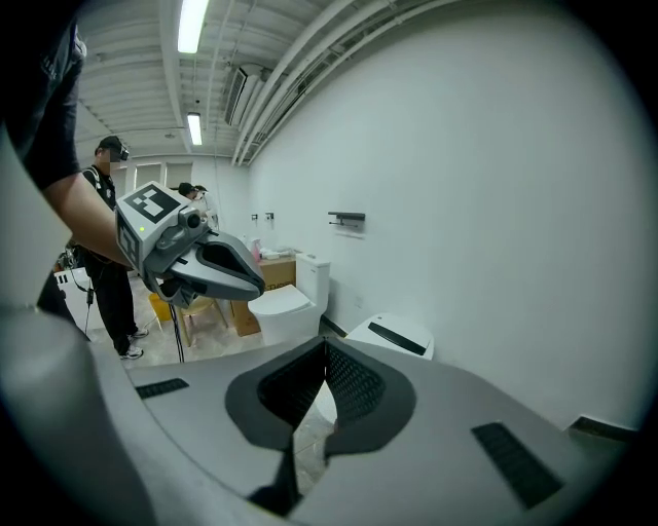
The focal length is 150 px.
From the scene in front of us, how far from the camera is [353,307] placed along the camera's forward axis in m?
1.239

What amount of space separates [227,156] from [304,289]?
467.4 centimetres

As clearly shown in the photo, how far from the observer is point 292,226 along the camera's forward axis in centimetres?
195.5

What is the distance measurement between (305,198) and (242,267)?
161.7cm

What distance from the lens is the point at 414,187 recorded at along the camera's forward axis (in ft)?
2.436

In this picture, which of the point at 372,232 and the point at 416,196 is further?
the point at 372,232

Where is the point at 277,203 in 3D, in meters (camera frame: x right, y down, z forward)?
(-0.803, -0.910, 2.328)

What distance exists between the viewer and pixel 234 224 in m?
4.030

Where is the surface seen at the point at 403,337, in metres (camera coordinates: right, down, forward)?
(0.369, 0.373, 0.664)

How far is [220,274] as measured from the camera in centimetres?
14.9

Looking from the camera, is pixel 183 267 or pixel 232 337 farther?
pixel 232 337

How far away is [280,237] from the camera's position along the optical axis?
2.329 metres

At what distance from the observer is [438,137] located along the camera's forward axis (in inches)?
22.58

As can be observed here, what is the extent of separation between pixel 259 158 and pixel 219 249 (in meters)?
3.955

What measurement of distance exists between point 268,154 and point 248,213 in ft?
6.963

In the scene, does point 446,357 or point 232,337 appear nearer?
point 446,357

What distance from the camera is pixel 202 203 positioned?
170.7 centimetres

